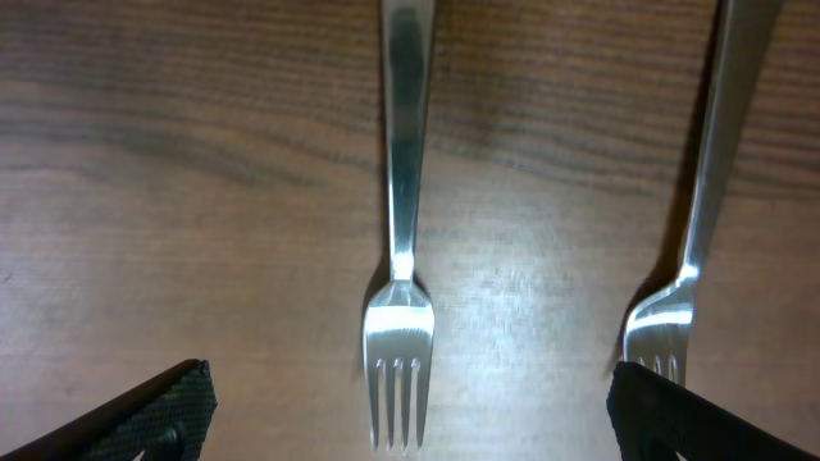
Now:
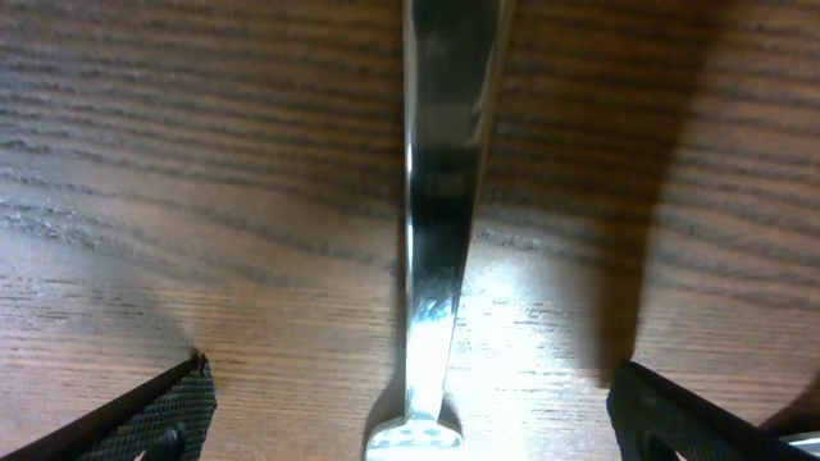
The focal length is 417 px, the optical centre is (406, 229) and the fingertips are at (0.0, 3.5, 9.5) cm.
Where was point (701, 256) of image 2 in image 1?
[569, 157]
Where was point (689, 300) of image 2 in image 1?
[567, 192]
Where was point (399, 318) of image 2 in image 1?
[383, 208]
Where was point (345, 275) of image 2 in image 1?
[349, 177]
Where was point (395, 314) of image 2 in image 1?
[381, 206]
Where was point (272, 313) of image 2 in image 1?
[302, 209]
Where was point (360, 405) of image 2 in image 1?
[360, 284]
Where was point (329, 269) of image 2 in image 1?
[338, 172]
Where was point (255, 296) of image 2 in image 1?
[290, 195]
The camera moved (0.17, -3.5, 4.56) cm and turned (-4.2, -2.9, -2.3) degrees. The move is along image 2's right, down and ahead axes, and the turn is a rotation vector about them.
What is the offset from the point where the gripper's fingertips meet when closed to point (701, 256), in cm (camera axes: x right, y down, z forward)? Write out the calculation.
Match in image 1: (569, 157)
Lens distortion: small
Corrected for the turn = (569, 157) rotated by (4.2, 2.9, 2.3) degrees = (600, 130)
Parallax in y = 130 - 256 = -126 px
Pixels from centre = 130 - 229 = -99 px
Depth = (focal length * move down - pixels from centre * move ahead) / parallax = (417 * (-3.5) - (-99) * 4.56) / (-126) = (-1459.5 - (-451.44)) / (-126) = -1008.06 / (-126) = 8.0 cm
Right of the camera = (x - centre x) * depth / focal length = (701 - 406) * 8.0 / 417 = 5.7 cm
Down from the camera = (y - centre y) * depth / focal length = (256 - 229) * 8.0 / 417 = 0.5 cm
From the fingertips = (right, down, depth) - fingertips = (5.7, 0.5, 8.0) - (0.0, 3.5, 9.5) = (5.7, -3.0, -1.5) cm
Between the fingers? no
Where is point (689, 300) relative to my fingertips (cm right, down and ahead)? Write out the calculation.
Match in image 1: (567, 192)
Lens distortion: small
Corrected for the turn = (567, 192) rotated by (4.2, 2.9, 2.3) degrees = (595, 167)
Parallax in y = 167 - 300 = -133 px
Pixels from centre = 167 - 229 = -62 px
Depth = (focal length * move down - pixels from centre * move ahead) / parallax = (417 * (-3.5) - (-62) * 4.56) / (-133) = (-1459.5 - (-282.72)) / (-133) = -1176.78 / (-133) = 8.8 cm
Right of the camera = (x - centre x) * depth / focal length = (689 - 406) * 8.8 / 417 = 6.0 cm
Down from the camera = (y - centre y) * depth / focal length = (300 - 229) * 8.8 / 417 = 1.5 cm
From the fingertips = (right, down, depth) - fingertips = (6.0, 1.5, 8.8) - (0.0, 3.5, 9.5) = (6.0, -2.0, -0.7) cm
Between the fingers? no
